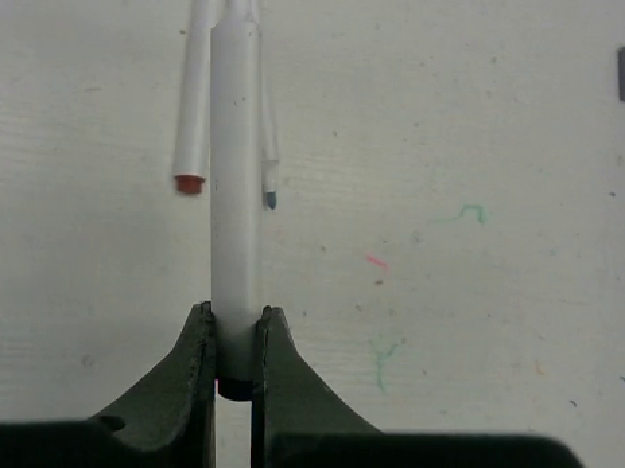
What's the depth of the long white pen barrel at (236, 179) in this frame?

122 mm.

What's the camera's distance to the point at (614, 192)?

311 mm.

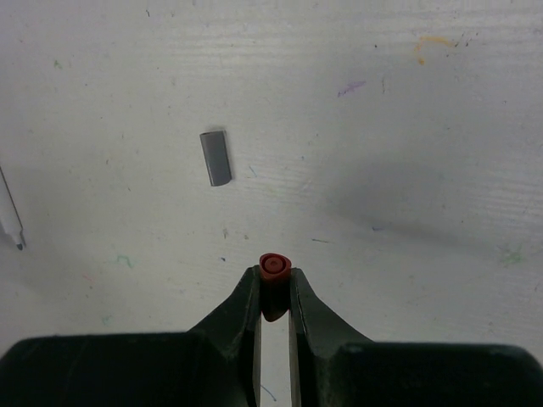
What's the depth of the small dark red pen cap at (275, 266) in this frame?

132 mm.

What's the camera's distance to the grey cap at (215, 158)?

189 mm.

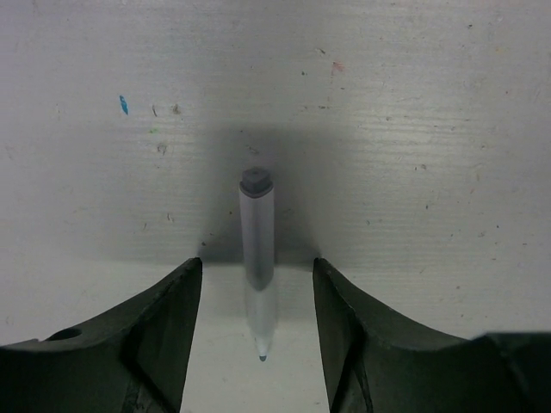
What's the depth of the white pen barrel at (256, 241) in this frame?

142 mm.

What's the camera's distance to the point at (263, 120)?

118 mm.

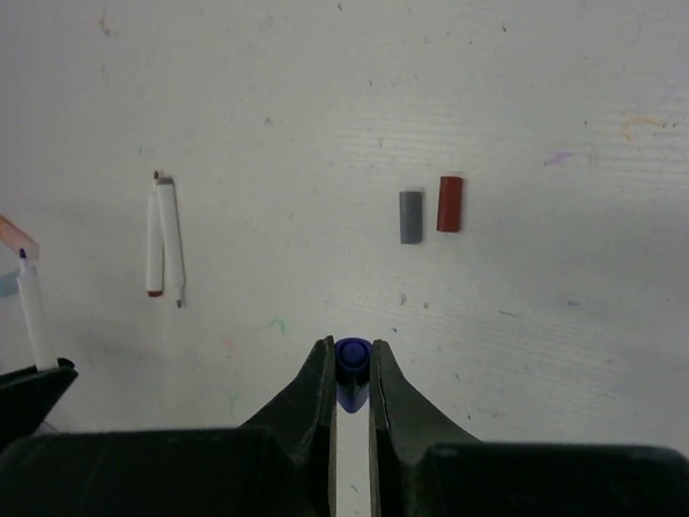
What's the depth of the dark red plastic cap at (450, 202) in this frame?

244 mm.

What's the camera's distance to the short grey plastic cap at (410, 216)?

259 mm.

